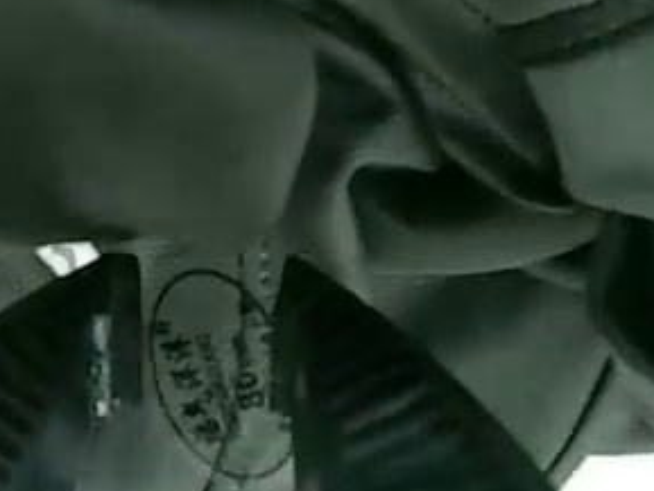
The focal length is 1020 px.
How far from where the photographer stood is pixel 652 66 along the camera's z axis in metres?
0.12

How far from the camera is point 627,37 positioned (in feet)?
0.38

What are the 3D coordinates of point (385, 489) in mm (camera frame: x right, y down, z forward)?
(5, 22, 95)

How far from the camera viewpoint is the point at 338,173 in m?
0.13

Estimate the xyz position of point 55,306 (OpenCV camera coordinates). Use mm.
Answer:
(-32, 7, 119)

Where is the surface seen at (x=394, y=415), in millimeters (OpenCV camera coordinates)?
(7, 17, 105)

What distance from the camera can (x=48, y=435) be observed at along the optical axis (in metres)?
0.10

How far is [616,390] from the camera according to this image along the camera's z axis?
0.16m

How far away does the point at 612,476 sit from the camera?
196mm

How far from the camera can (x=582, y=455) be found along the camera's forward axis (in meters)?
0.17

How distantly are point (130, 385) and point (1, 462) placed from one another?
0.03 meters

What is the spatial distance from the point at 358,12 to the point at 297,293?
0.04 metres

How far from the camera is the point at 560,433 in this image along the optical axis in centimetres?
16.1

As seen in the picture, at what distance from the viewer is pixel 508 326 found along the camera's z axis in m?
0.16
